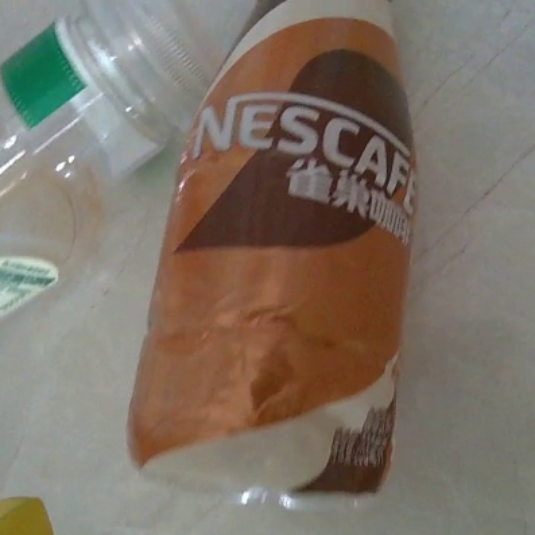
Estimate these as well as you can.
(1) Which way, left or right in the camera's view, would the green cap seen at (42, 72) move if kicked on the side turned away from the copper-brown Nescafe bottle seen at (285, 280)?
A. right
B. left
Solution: A. right
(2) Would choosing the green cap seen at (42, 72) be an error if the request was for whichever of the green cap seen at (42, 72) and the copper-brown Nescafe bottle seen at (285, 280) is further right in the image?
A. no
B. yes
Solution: B. yes
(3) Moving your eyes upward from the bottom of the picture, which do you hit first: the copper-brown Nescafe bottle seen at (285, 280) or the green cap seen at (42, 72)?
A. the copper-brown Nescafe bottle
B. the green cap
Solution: A. the copper-brown Nescafe bottle
